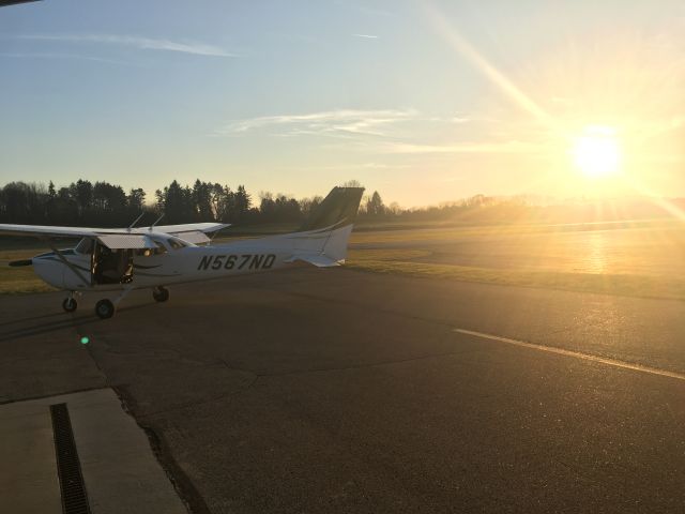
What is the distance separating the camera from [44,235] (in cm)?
1430

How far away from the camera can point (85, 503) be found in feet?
14.5

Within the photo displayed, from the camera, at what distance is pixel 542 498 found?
14.3 feet

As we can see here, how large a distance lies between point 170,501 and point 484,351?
21.0 ft

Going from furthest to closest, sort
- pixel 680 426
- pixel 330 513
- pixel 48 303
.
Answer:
pixel 48 303
pixel 680 426
pixel 330 513

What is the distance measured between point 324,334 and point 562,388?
5278mm

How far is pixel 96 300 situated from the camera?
18203 mm

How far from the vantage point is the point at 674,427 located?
580 cm

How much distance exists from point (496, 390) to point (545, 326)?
16.5 feet

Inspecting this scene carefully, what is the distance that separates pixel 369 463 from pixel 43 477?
2951 mm

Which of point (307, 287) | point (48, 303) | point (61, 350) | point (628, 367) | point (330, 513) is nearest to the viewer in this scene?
point (330, 513)

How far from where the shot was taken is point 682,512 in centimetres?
410

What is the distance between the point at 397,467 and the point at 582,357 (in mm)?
5340

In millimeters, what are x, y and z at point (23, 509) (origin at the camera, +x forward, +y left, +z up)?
(4324, 2522, -1990)

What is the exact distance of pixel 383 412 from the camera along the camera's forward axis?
21.3 ft

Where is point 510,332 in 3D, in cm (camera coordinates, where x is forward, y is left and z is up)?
(1119, -342, -154)

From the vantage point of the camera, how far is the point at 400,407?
6.69 metres

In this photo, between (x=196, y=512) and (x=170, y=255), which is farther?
(x=170, y=255)

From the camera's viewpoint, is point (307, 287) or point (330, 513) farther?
point (307, 287)

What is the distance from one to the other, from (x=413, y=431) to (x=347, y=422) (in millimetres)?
775

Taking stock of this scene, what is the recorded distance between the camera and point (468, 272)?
23.9m

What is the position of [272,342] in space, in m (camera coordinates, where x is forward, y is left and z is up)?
(10.80, 1.38, -1.68)

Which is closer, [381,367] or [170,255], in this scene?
[381,367]
